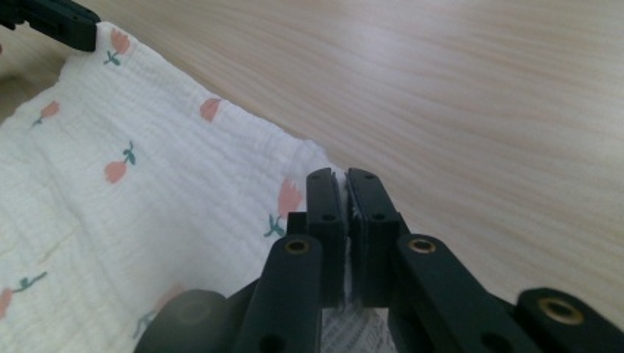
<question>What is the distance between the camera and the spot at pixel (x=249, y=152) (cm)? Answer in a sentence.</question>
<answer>Along the camera's viewing axis, the spot at pixel (x=249, y=152) is 17.5 cm out.</answer>
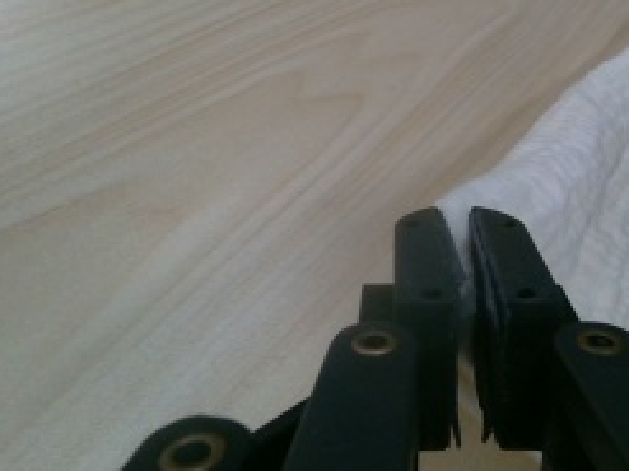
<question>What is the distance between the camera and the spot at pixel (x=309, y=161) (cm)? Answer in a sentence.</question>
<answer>Along the camera's viewing axis, the spot at pixel (x=309, y=161) is 18.1 cm out.</answer>
